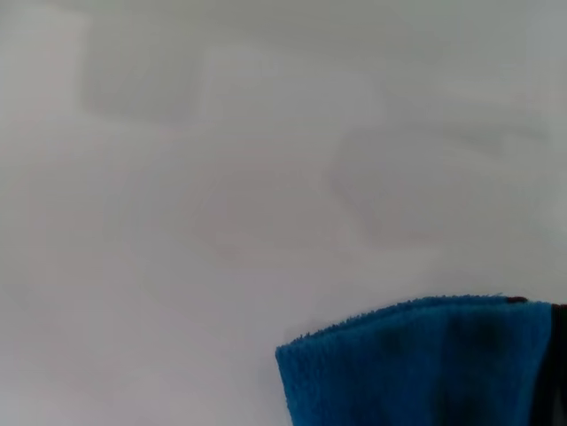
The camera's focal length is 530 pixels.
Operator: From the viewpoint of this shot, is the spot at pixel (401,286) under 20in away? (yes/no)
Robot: yes
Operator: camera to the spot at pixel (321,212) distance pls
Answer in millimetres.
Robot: Around 216mm.
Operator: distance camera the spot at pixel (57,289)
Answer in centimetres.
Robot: About 19.9cm from the camera.
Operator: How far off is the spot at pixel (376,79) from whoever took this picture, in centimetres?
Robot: The spot at pixel (376,79) sits about 22.5cm away.
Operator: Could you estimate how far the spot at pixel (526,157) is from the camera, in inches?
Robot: 9.0in or so.
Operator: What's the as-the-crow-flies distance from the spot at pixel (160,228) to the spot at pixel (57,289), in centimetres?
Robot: Around 4.3cm, point to point.
